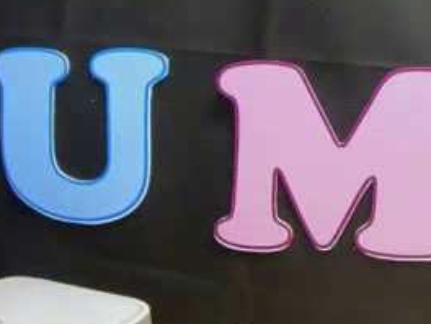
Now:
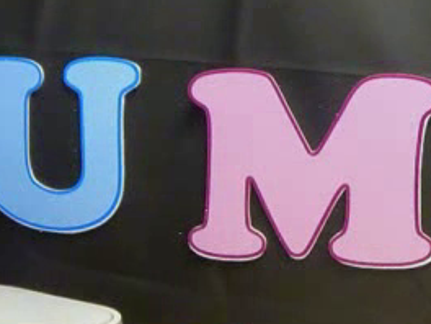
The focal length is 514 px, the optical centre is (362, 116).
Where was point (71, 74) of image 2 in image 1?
[97, 65]
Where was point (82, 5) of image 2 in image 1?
out of view
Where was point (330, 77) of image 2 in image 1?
[358, 70]
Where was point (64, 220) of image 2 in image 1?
[88, 210]
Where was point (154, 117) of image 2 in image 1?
[181, 108]
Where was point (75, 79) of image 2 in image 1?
[102, 70]
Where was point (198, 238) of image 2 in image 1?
[224, 229]
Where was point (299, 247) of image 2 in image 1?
[325, 239]
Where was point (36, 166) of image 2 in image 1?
[60, 156]
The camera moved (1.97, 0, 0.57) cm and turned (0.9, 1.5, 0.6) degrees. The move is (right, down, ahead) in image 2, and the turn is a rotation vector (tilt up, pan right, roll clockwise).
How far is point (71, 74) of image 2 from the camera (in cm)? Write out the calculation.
Match in image 1: (97, 65)
Lens distortion: too large to triangulate
Estimated depth ≈ 70.6 cm
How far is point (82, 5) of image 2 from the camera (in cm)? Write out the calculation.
Match in image 1: out of view, so can't triangulate
Estimated depth ≈ 71.1 cm
